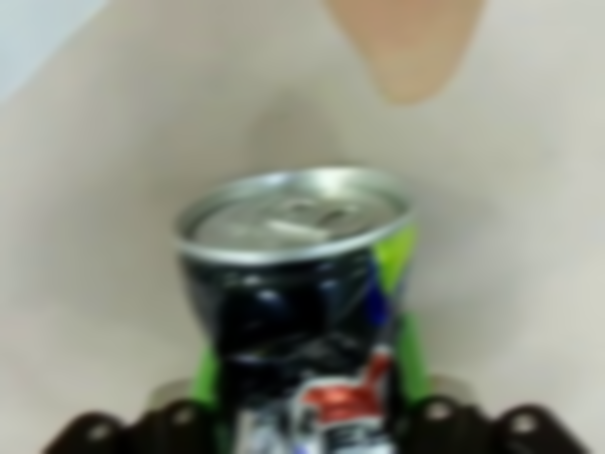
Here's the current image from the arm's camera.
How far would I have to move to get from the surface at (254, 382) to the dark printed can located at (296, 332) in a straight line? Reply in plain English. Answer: The distance separating the surface at (254, 382) and the dark printed can located at (296, 332) is roughly 0.6 in.
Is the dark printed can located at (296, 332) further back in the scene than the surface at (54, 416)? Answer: No.
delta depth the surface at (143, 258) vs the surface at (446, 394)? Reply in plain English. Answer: The depth of the surface at (143, 258) minus the depth of the surface at (446, 394) comes out to 0.8 in.
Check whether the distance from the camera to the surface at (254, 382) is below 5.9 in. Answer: Yes.
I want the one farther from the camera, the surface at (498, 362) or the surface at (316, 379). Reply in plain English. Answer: Of the surface at (498, 362) and the surface at (316, 379), the one farther from the camera is the surface at (498, 362).
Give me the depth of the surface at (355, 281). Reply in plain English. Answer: By my estimate, the surface at (355, 281) is 4.2 in from the camera.
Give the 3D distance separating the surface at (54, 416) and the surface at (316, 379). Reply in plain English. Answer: The distance separating the surface at (54, 416) and the surface at (316, 379) is roughly 4.2 in.
